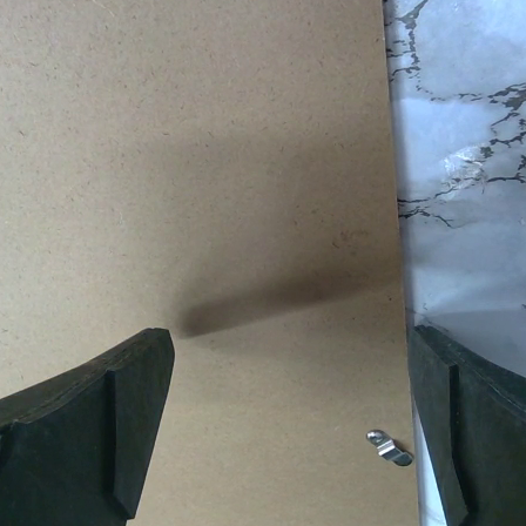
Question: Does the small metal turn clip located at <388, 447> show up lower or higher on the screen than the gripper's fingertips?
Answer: Lower.

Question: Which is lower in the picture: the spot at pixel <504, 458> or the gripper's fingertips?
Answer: The spot at pixel <504, 458>.

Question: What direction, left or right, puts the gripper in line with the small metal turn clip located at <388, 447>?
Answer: Right.

